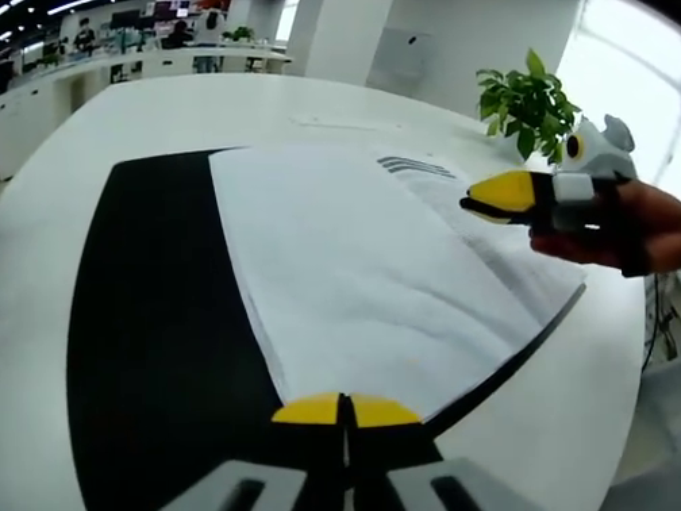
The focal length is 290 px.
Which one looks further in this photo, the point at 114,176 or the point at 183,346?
the point at 114,176

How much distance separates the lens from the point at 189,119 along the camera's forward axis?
1.149 ft

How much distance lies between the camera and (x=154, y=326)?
0.12 meters

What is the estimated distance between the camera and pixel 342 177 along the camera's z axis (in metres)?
0.28

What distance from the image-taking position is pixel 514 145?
70.9cm

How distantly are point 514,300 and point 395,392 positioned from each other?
0.13 m

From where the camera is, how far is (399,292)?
0.18 metres

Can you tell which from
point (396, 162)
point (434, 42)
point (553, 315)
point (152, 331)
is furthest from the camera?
point (434, 42)

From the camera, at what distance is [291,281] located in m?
0.17

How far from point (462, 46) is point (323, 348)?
3.17 metres

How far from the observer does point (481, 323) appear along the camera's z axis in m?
0.17

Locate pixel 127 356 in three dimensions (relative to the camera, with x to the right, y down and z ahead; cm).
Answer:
(-10.6, 4.9, 10.6)

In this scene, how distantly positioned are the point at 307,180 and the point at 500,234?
209mm

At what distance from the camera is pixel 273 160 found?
28.3 centimetres

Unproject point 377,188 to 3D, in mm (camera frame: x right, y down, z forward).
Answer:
(37, -67, 277)

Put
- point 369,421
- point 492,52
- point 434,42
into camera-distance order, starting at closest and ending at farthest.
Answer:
point 369,421 < point 492,52 < point 434,42

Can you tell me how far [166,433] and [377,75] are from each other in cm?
384.8

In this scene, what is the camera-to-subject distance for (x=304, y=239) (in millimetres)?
198

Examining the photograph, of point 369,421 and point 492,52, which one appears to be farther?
point 492,52

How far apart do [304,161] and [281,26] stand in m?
7.32

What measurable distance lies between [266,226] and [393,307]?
0.10 meters

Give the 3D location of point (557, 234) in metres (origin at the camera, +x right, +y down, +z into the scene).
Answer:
(0.178, -0.018, 0.184)
